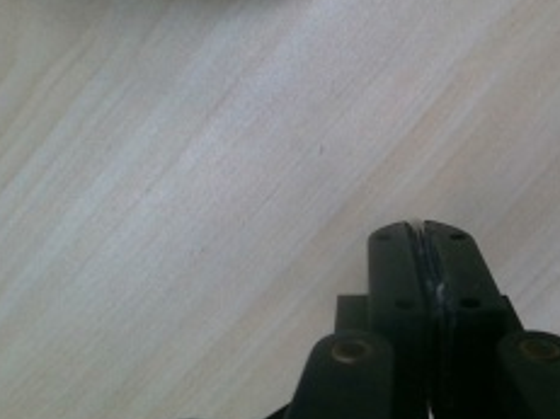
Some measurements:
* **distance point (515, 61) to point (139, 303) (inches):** 5.1
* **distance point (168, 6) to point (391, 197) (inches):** 3.2
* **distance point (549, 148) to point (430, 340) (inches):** 3.8
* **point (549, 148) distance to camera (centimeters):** 14.5
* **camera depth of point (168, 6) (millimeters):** 154
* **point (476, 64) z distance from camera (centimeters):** 14.6
